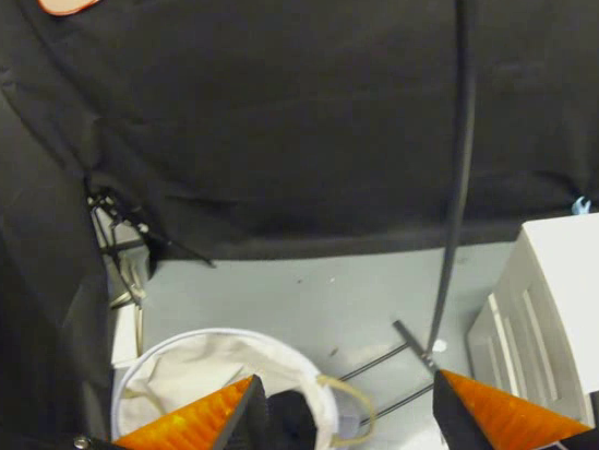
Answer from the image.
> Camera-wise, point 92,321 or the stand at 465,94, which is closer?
stand at 465,94
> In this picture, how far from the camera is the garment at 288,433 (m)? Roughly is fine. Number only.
0.82
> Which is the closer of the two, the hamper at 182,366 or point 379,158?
hamper at 182,366
